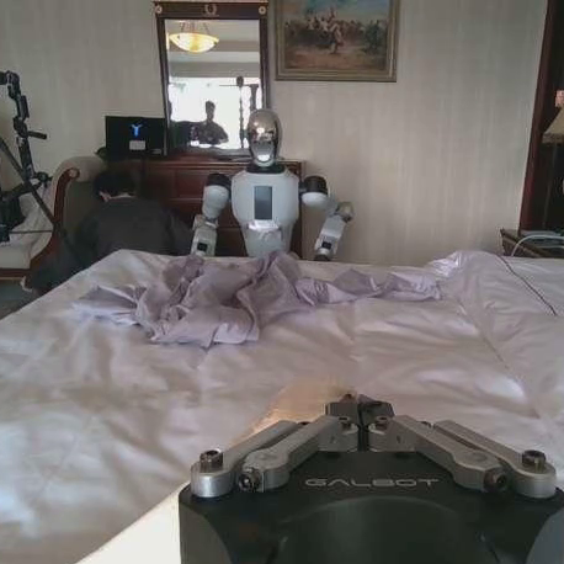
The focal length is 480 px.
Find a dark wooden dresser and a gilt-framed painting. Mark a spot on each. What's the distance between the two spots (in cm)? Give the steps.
Dark wooden dresser: at (174, 179), depth ≈ 292.8 cm
Gilt-framed painting: at (330, 40), depth ≈ 313.1 cm
Gap across the image ≈ 135.3 cm
Depth gap = 313.1 - 292.8 = 20.3 cm
Straight-line distance = √(gap across the image² + depth gap²) = √(135.3² + 20.3²) = 136.8 cm
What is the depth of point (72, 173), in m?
2.63
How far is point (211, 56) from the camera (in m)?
3.12
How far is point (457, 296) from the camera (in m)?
1.29
